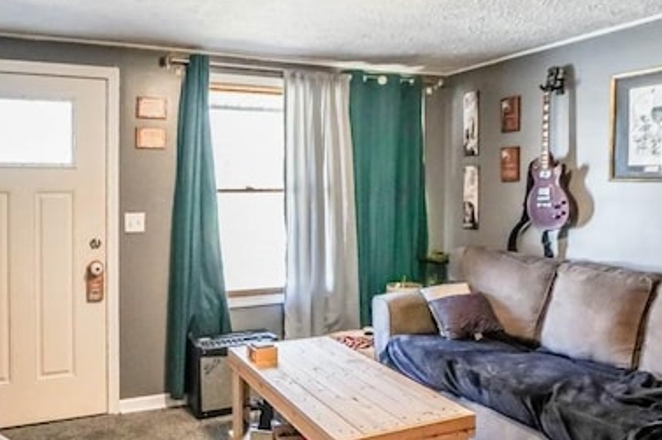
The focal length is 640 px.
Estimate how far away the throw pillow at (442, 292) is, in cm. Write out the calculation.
Opposite edges: (422, 296), (469, 285)
Actual size ≈ 29.2 cm
Size in pixels = √((469 - 422)² + (296 - 285)²) = 48 px
Distance from the camera = focal length × actual size / size in pixels = 640 × 29.2 / 48 = 389.3 cm
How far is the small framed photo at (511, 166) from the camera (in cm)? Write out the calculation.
Opposite edges: (510, 146), (510, 182)
Actual size ≈ 23.7 cm
Size in pixels = 182 - 146 = 36 px
Distance from the camera = focal length × actual size / size in pixels = 640 × 23.7 / 36 = 421.3 cm
